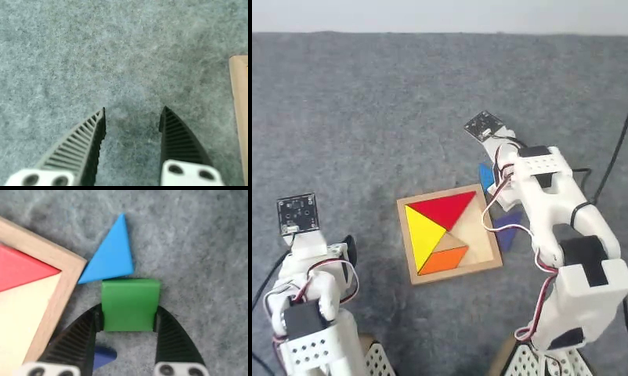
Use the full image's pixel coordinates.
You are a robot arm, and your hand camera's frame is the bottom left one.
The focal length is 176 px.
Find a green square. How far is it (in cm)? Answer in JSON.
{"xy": [131, 304], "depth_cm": 11.0}
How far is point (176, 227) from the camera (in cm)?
10.7
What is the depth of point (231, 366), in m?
0.14
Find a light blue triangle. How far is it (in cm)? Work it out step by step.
Position in the image: (110, 258)
Edge pixels: (98, 247), (133, 270)
Apparent size = sqrt((133 - 98)**2 + (270 - 247)**2) = 42 px
Real size ~ 2.4 cm
Depth = focal length * real size / apparent size = 176 * 2.4 / 42 = 10.1 cm
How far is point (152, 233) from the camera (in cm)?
10.7
